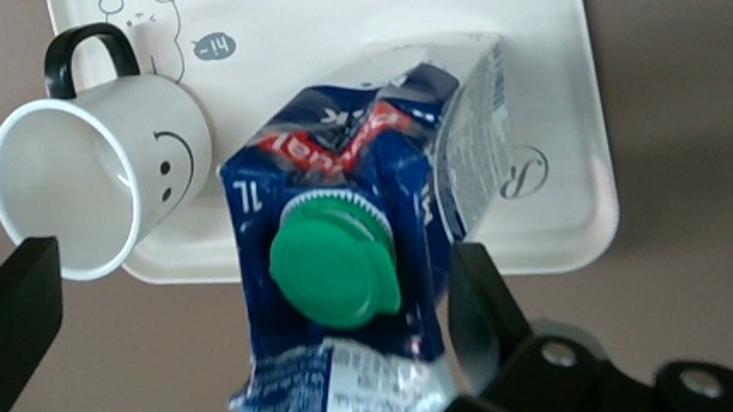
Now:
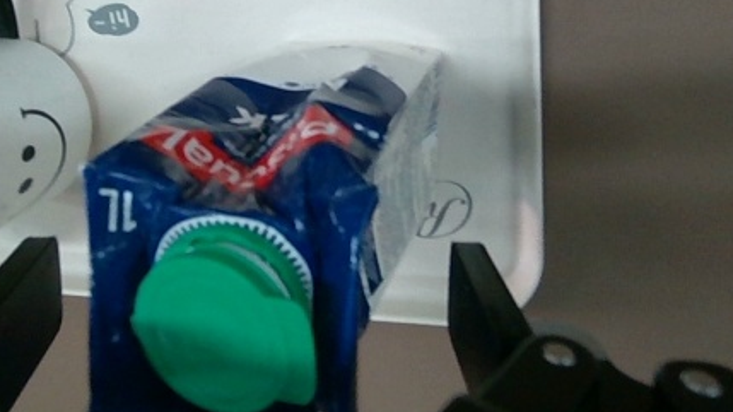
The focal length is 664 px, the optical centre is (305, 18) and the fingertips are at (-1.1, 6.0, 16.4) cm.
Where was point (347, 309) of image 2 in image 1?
[417, 245]
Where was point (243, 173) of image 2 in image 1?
[334, 159]
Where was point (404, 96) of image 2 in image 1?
[457, 82]
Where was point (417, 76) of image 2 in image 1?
[472, 61]
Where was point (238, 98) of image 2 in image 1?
[324, 102]
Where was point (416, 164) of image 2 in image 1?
[488, 135]
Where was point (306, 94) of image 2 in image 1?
[375, 93]
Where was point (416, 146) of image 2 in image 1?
[485, 119]
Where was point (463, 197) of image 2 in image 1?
[539, 158]
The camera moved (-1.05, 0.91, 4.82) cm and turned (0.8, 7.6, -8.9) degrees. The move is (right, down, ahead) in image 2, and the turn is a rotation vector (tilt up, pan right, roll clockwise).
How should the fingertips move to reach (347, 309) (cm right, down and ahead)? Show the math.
Match in image 1: (417, 245)
Lens distortion: small
Corrected for the turn = (417, 245) rotated by (-0.8, -7.6, 8.9) degrees = (292, 261)
Shift in x = 292 − 347 = -55 px
Pixels from centre = 292 − 305 = -13 px
Depth = (focal length × move right − pixels from centre × move ahead) ÷ shift = (664 × (-1.05) − (-13) × 4.82) ÷ (-55) = (-697.2 − (-62.66)) ÷ (-55) = -634.54 ÷ (-55) = 11.5 cm
Right of the camera = (x − centre x) × depth ÷ focal length = (347 − 305) × 11.5 ÷ 664 = 0.7 cm
Down from the camera = (y − centre y) × depth ÷ focal length = (309 − 18) × 11.5 ÷ 664 = 5.0 cm
From the fingertips = (right, down, depth) − fingertips = (0.7, 5.0, 11.5) − (-1.1, 6.0, 16.4) = (1.8, -1.0, -4.9) cm
Would closing now pinch that exact spot? maybe
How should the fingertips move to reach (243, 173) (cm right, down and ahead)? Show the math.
Match in image 1: (334, 159)
Lens distortion: small
Corrected for the turn = (334, 159) rotated by (-0.8, -7.6, 8.9) degrees = (223, 165)
Shift in x = 223 − 243 = -20 px
Pixels from centre = 223 − 305 = -82 px
Depth = (focal length × move right − pixels from centre × move ahead) ÷ shift = (664 × (-1.05) − (-82) × 4.82) ÷ (-20) = (-697.2 − (-395.24)) ÷ (-20) = -301.96 ÷ (-20) = 15.1 cm
Right of the camera = (x − centre x) × depth ÷ focal length = (243 − 305) × 15.1 ÷ 664 = -1.4 cm
Down from the camera = (y − centre y) × depth ÷ focal length = (173 − 18) × 15.1 ÷ 664 = 3.5 cm
From the fingertips = (right, down, depth) − fingertips = (-1.4, 3.5, 15.1) − (-1.1, 6.0, 16.4) = (-0.3, -2.5, -1.3) cm
Would closing now pinch that exact spot? no
